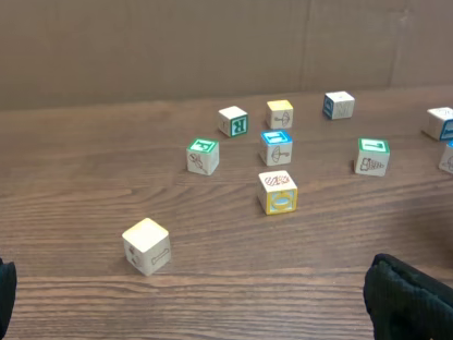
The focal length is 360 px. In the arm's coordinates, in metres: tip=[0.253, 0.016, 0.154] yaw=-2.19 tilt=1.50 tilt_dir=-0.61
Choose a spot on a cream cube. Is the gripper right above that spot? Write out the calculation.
Cream cube: pixel (146, 238)
Spot straight below the gripper: below the picture
Gap right in the picture ≈ -0.035 m
Gap up in the picture ≈ 0.153 m
Picture right, in the arm's axes = (cos(yaw), sin(yaw)) = (cos(-2.19), sin(-2.19)) = (-0.580, -0.814)
Picture up, in the arm's axes = (-sin(yaw), cos(yaw)) = (0.814, -0.580)
Move = gap right * picture right + gap up * picture up = -0.035 * (-0.580, -0.814) + 0.153 * (0.814, -0.580) = (0.145, -0.060) m
Goal = tip + move = (0.253, 0.016) + (0.145, -0.060) = (0.398, -0.044) m
Length of the move = sqrt(0.145^2 + (-0.060)^2) = 0.157 m
Lined up (within 0.02 m)? 0.157 >= 0.02, so no
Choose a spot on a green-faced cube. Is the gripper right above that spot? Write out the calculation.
Green-faced cube: pixel (374, 147)
Spot straight below the gripper: below the picture
Gap right in the picture ≈ 0.205 m
Gap up in the picture ≈ 0.269 m
Picture right, in the arm's axes = (cos(yaw), sin(yaw)) = (cos(-2.19), sin(-2.19)) = (-0.580, -0.814)
Picture up, in the arm's axes = (-sin(yaw), cos(yaw)) = (0.814, -0.580)
Move = gap right * picture right + gap up * picture up = 0.205 * (-0.580, -0.814) + 0.269 * (0.814, -0.580) = (0.100, -0.323) m
Goal = tip + move = (0.253, 0.016) + (0.100, -0.323) = (0.353, -0.307) m
Length of the move = sqrt(0.100^2 + (-0.323)^2) = 0.338 m
Lined up (within 0.02 m)? 0.338 >= 0.02, so no
